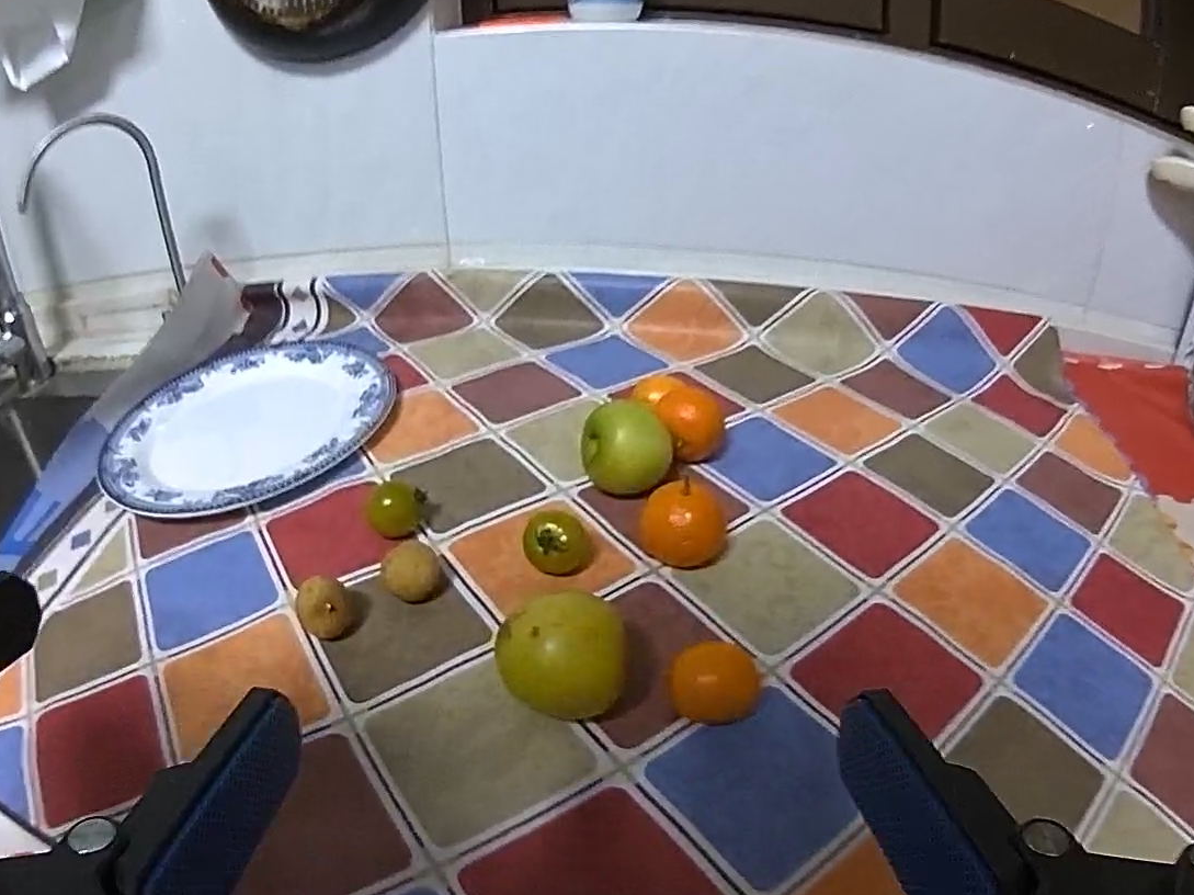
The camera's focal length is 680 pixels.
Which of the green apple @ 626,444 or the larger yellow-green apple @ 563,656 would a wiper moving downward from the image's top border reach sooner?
The green apple
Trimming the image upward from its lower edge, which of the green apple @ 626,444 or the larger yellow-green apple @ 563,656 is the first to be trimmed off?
The larger yellow-green apple
